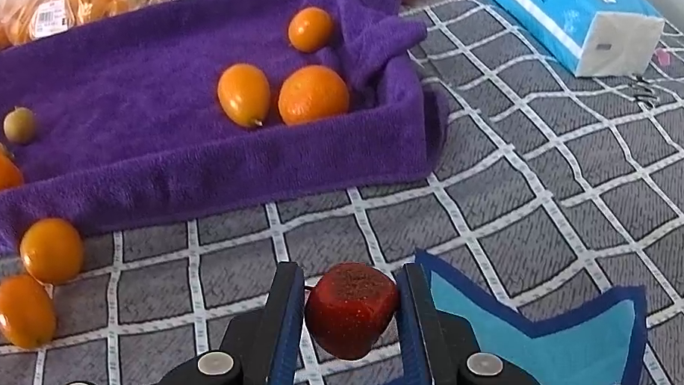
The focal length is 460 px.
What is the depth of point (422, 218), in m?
0.218
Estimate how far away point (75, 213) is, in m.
0.207
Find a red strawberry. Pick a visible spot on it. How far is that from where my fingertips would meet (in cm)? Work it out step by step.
Where the fingertips would meet: pixel (353, 286), depth: about 12.9 cm
Red strawberry: pixel (351, 303), depth: about 10.7 cm
Ahead = object depth - fingertip depth = 10.7 - 12.9 = -2.2 cm
Right of the fingertips: about -0.1 cm
Down from the fingertips: about -0.2 cm
Distance = sqrt(ahead^2 + right^2 + down^2) = sqrt((-2.2)^2 + (-0.1)^2 + (-0.2)^2) = 2.2 cm
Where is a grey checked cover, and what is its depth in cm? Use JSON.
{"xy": [567, 188], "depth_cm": 22.2}
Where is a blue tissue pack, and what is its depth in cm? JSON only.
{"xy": [596, 23], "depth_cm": 26.1}
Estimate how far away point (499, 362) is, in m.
0.077
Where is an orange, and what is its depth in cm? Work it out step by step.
Position in the image: (313, 91)
Opposite edges: (278, 101), (346, 84)
Apparent span = sqrt((346 - 278)^2 + (101 - 84)^2) = 70 px
Physical span: about 3.9 cm
Distance from the camera = focal length * physical span / apparent span = 460 * 3.9 / 70 = 25.6 cm
